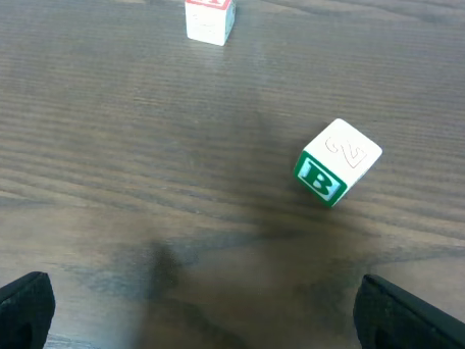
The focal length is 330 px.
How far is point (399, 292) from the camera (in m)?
0.080
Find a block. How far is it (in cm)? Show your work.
Position in the image: (338, 157)
Endpoints: (308, 188), (361, 132)
Span in the image = √((361 − 308)² + (188 − 132)²) = 77 px
Actual span ≈ 4.1 cm
Distance = focal length × actual span / span in the image = 330 × 4.1 / 77 = 17.6 cm
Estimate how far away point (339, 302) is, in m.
0.168
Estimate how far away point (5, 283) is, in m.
0.174
